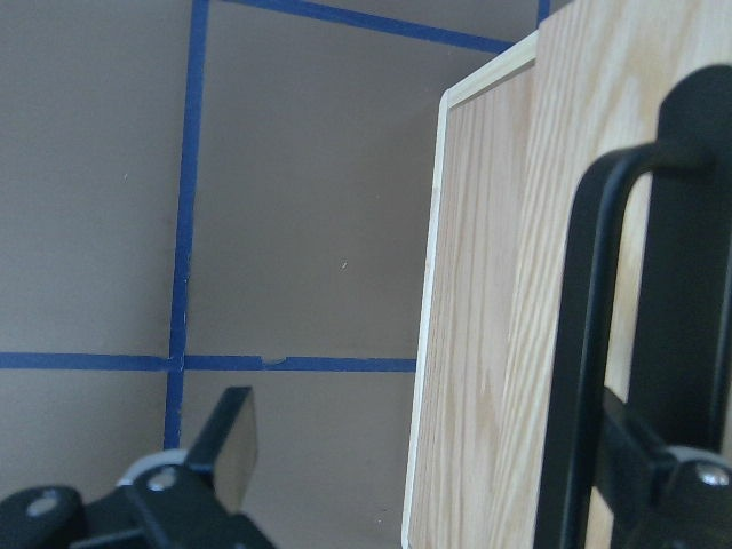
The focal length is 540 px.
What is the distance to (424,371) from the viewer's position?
0.373m

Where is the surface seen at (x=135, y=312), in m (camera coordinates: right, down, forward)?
(-0.152, 0.026, 0.339)

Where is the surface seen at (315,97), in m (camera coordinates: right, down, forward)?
(-0.040, -0.116, 0.355)

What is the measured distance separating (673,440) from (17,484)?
0.366m

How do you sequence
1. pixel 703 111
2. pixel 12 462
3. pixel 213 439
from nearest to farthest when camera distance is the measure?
pixel 213 439 → pixel 703 111 → pixel 12 462

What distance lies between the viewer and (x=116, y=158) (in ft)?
1.077

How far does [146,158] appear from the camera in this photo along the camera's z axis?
13.09 inches

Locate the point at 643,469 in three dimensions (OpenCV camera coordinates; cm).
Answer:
(5.4, 4.0, 10.8)

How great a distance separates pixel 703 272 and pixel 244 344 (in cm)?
28.5

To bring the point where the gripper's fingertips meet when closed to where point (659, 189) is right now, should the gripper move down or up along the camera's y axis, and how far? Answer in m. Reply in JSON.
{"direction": "up", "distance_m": 0.061}

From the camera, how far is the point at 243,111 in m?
0.345

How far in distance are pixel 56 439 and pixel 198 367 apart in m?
0.095

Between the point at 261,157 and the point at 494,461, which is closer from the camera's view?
the point at 494,461

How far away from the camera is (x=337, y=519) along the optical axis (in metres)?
0.384

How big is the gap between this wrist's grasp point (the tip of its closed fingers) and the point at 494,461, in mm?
133

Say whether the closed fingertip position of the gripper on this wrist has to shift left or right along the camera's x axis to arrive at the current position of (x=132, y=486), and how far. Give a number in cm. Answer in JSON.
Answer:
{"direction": "left", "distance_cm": 5.6}

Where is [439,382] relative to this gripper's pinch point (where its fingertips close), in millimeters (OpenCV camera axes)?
(30, 32, 187)

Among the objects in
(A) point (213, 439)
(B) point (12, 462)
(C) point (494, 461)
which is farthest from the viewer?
(B) point (12, 462)

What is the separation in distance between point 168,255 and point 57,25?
14.8 cm

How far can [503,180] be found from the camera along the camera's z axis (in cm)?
28.1

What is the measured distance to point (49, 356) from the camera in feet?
1.076

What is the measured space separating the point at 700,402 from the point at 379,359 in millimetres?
264

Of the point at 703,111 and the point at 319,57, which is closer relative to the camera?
the point at 703,111

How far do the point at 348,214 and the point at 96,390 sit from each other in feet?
0.645

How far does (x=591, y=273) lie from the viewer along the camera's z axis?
0.406ft

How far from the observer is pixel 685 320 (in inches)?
5.38
